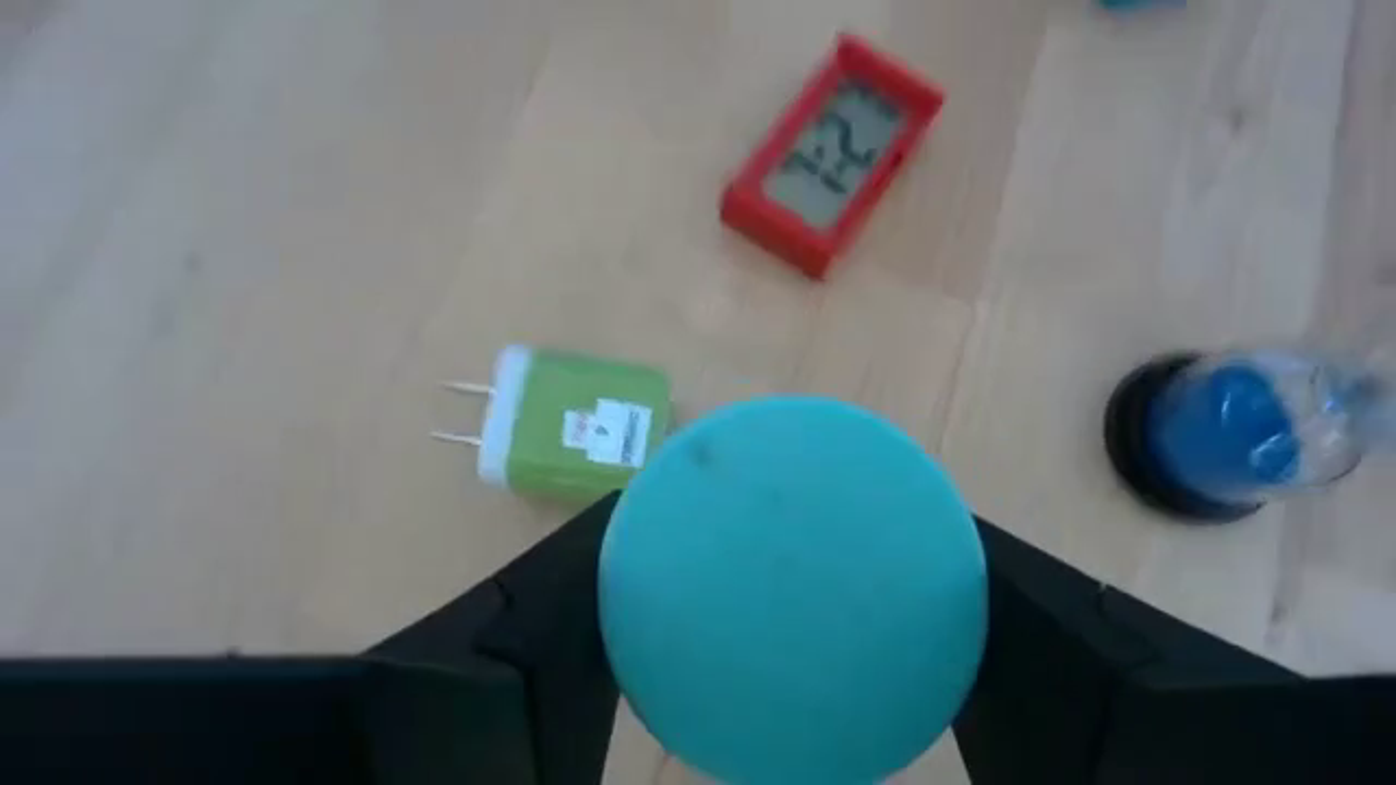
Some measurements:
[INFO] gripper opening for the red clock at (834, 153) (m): 0.035
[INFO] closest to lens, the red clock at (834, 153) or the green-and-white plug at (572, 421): green-and-white plug
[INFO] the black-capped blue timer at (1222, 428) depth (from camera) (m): 0.161
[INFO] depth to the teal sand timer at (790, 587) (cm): 7.6
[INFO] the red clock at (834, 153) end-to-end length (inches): 2.5
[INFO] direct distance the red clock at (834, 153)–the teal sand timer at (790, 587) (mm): 149
